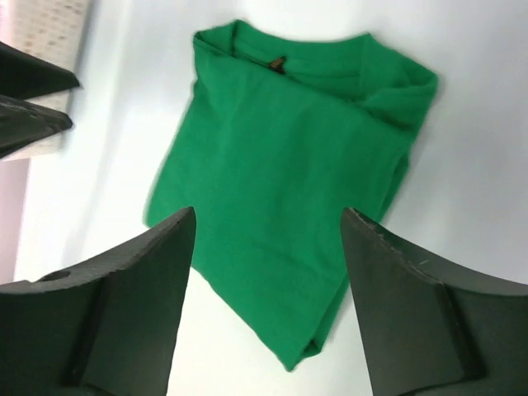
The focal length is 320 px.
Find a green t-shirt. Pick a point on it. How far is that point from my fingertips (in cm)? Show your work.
Where the fingertips would meet: pixel (264, 229), depth ≈ 14.9 cm
Green t-shirt: pixel (298, 132), depth ≈ 25.2 cm
Forward = object depth − fingertip depth = 25.2 − 14.9 = 10.3 cm
Right of the fingertips ≈ 2.5 cm
Down from the fingertips ≈ -6.4 cm
Distance = √(forward² + right² + down²) = √(10.3² + 2.5² + (-6.4)²) = 12.4 cm
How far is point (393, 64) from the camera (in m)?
0.217
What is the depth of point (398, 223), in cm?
21.6
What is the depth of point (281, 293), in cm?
24.9
